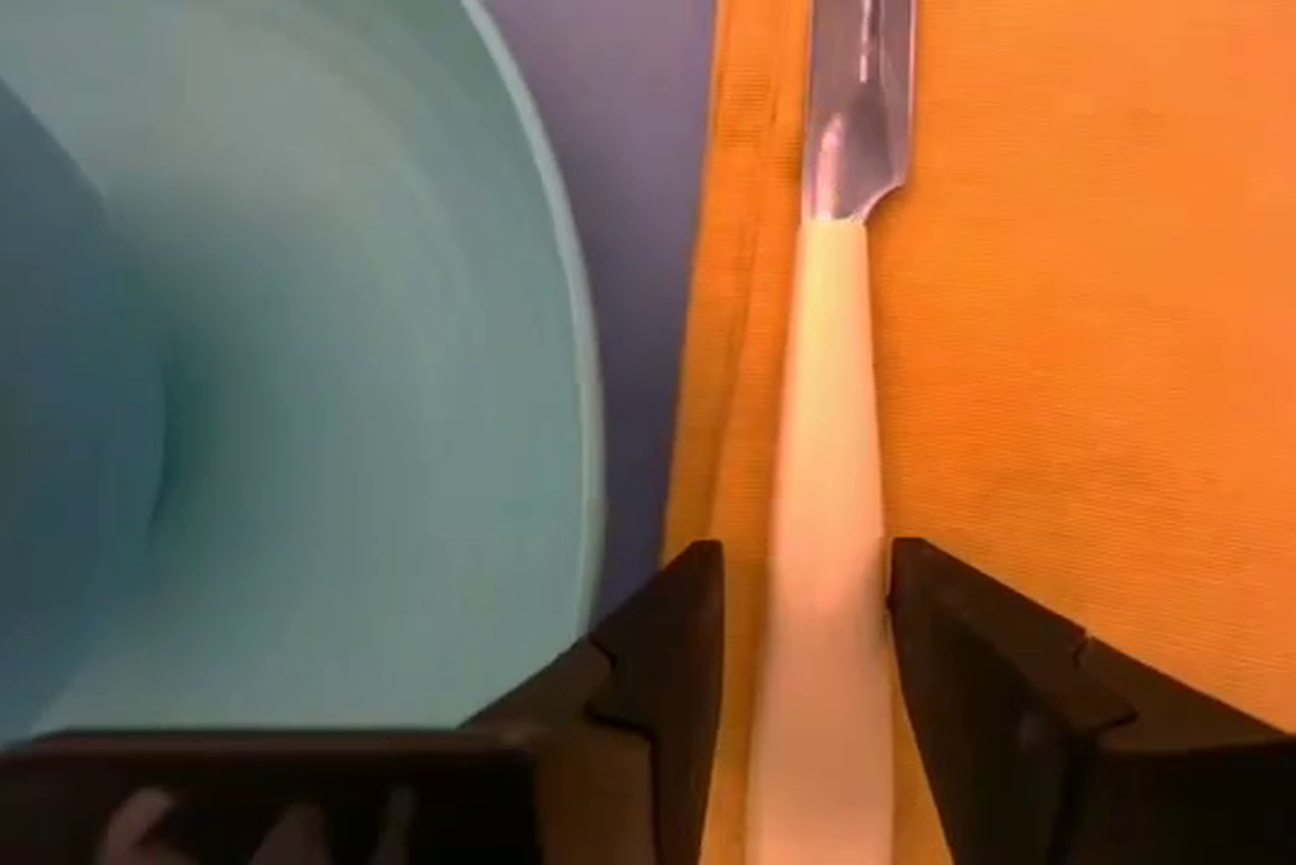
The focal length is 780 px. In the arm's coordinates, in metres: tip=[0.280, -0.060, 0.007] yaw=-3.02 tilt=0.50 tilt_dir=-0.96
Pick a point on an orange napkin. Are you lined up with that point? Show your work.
Orange napkin: pixel (1159, 360)
Where the gripper would land: (806, 565)
Error right in the picture ~ 0.051 m
Error up in the picture ~ 0.029 m
Picture right, in the arm's axes = (cos(yaw), sin(yaw)) = (cos(-3.02), sin(-3.02)) = (-0.993, -0.121)
Picture up, in the arm's axes = (-sin(yaw), cos(yaw)) = (0.121, -0.993)
Move = error right * picture right + error up * picture up = 0.051 * (-0.993, -0.121) + 0.029 * (0.121, -0.993) = (-0.047, -0.035) m
Goal = tip + move = (0.280, -0.060) + (-0.047, -0.035) = (0.233, -0.095) m
Distance to move = sqrt((-0.047)**2 + (-0.035)**2) = 0.059 m
Lined up (within 0.02 m)? 0.059 >= 0.02, so no
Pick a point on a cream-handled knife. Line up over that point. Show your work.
Cream-handled knife: pixel (822, 456)
Where the gripper would land: (806, 565)
Error right in the picture ~ 0.003 m
Error up in the picture ~ 0.016 m
Picture right, in the arm's axes = (cos(yaw), sin(yaw)) = (cos(-3.02), sin(-3.02)) = (-0.993, -0.121)
Picture up, in the arm's axes = (-sin(yaw), cos(yaw)) = (0.121, -0.993)
Move = error right * picture right + error up * picture up = 0.003 * (-0.993, -0.121) + 0.016 * (0.121, -0.993) = (-0.001, -0.016) m
Goal = tip + move = (0.280, -0.060) + (-0.001, -0.016) = (0.279, -0.076) m
Distance to move = sqrt((-0.001)**2 + (-0.016)**2) = 0.016 m
Lined up already (within 0.02 m)? 0.016 < 0.02, so yes
